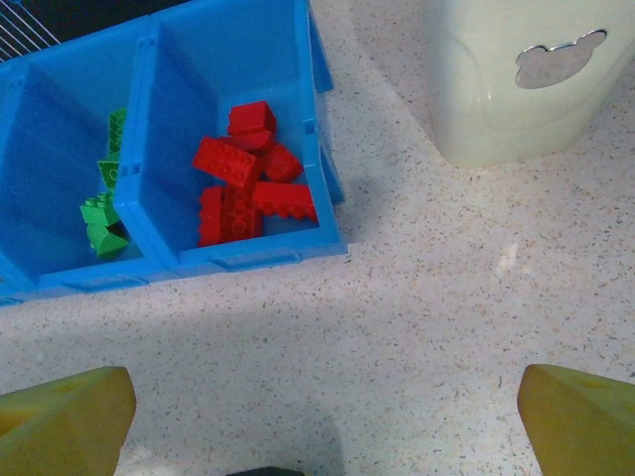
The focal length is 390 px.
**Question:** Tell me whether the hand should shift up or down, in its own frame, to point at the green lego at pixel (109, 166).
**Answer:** In the gripper's frame, pointing straight at the green lego at pixel (109, 166) requires the gripper to move down.

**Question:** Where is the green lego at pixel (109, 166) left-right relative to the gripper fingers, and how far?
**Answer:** Just about 22.2 centimeters to the left.

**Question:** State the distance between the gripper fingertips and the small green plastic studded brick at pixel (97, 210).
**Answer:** The fingertips are 37.1 centimeters from the small green plastic studded brick at pixel (97, 210).

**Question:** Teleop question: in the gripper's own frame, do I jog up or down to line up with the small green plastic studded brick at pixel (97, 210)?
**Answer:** To aim directly at the small green plastic studded brick at pixel (97, 210), the end effector must shift, in its own frame, down.

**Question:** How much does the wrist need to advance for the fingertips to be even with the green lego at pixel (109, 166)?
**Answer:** About 32.7 centimeters, forward only.

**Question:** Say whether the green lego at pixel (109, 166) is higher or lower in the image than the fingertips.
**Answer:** In the image, the green lego at pixel (109, 166) appears higher than the fingertips.

